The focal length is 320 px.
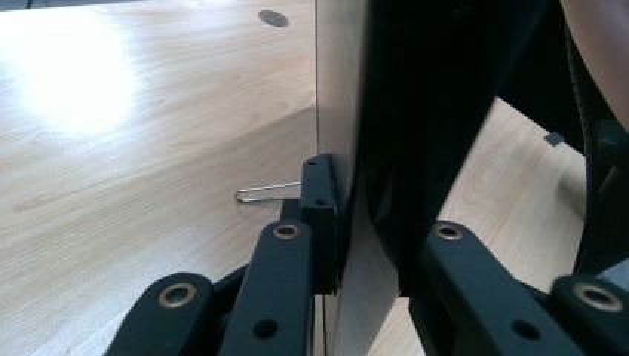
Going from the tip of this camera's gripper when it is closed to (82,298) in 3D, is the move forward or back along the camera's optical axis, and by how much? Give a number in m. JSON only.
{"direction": "forward", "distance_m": 0.086}

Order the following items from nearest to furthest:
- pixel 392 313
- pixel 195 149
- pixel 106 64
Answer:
pixel 392 313
pixel 195 149
pixel 106 64

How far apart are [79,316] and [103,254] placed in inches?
1.60

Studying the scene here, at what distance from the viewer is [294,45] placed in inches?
18.47

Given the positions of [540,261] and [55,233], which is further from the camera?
[540,261]

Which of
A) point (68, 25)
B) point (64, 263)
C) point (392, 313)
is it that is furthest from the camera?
point (68, 25)

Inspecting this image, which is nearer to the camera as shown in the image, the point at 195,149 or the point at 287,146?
the point at 195,149

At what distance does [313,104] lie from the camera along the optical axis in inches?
15.42

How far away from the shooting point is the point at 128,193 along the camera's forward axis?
250 mm

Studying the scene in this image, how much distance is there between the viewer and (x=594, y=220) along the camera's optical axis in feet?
1.343

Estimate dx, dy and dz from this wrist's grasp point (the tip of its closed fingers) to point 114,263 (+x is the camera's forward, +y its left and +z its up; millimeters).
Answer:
(104, 145, -55)

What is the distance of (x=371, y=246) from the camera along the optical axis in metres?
0.066

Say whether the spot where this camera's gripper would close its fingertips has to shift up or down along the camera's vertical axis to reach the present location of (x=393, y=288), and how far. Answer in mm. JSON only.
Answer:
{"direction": "down", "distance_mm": 24}

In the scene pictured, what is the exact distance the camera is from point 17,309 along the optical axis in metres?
0.186

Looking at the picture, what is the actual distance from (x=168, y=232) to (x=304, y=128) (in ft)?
0.598

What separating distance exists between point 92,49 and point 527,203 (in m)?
0.530

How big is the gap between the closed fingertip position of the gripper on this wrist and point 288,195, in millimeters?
187

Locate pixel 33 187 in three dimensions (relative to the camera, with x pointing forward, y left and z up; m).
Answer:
(0.231, 0.203, -0.007)

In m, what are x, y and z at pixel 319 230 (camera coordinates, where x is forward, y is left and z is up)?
(0.083, -0.001, -0.014)

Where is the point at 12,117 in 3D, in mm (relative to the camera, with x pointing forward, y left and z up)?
(261, 246, 49)

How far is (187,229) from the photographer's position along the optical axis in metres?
0.246

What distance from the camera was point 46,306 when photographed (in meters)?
0.190

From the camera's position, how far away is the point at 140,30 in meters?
0.384

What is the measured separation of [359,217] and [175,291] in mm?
38

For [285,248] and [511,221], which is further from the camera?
[511,221]

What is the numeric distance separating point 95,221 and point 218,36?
0.296 m

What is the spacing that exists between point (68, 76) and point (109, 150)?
105mm
